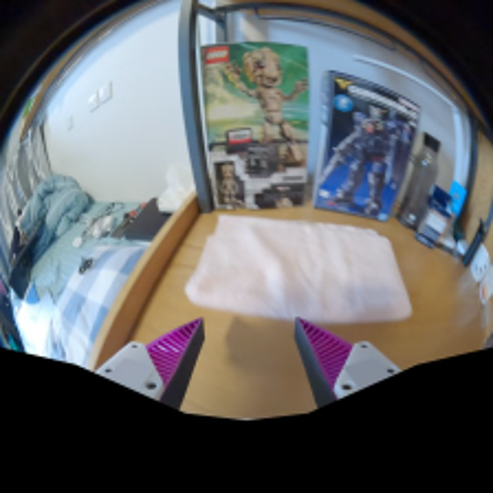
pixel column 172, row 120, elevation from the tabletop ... 7.8 inches
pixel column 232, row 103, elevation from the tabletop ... 9.1 inches
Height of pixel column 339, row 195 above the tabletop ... 1.9 inches
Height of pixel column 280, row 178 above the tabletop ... 3.0 inches
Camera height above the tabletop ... 9.5 inches
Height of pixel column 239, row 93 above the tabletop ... 9.8 inches
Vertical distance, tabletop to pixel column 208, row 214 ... 0.0 inches
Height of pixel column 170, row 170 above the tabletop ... 1.0 inches
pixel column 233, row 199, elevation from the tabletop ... 1.3 inches
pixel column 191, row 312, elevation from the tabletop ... 0.0 inches
